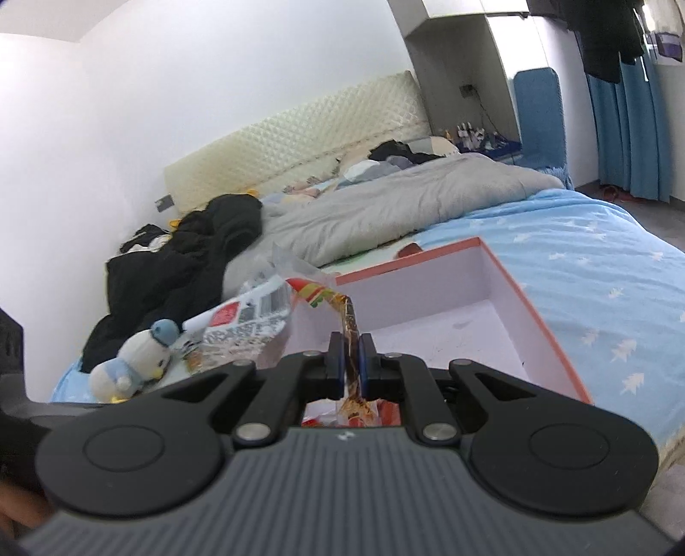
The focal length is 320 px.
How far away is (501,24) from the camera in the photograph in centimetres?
123.7

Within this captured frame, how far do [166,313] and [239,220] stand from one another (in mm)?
333

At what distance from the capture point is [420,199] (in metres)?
0.817

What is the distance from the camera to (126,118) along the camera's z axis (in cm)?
174.2

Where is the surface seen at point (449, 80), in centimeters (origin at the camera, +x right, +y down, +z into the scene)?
(65.6, -120.4, 174.6)

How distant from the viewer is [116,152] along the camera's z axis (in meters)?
1.827

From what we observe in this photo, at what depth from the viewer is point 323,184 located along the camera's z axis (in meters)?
1.790

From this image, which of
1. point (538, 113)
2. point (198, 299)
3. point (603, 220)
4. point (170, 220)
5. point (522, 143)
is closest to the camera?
point (603, 220)

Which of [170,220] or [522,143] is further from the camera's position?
[170,220]

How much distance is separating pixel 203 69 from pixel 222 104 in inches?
12.50

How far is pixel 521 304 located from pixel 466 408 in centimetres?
27.5

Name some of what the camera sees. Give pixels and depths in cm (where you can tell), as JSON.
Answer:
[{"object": "pink box", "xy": [511, 314]}, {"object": "plush penguin", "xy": [137, 364], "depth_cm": 54.1}, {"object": "grey duvet", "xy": [385, 214], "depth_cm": 81.8}, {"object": "shrimp bag", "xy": [244, 325], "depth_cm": 24.1}]

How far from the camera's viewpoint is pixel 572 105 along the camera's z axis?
1453mm

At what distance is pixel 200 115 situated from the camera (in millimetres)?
1814

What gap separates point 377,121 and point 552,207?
1.444m

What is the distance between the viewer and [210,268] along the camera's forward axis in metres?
0.836

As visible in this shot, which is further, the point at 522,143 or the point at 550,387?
the point at 522,143

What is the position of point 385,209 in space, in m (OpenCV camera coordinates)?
(0.099, -0.149, 0.841)
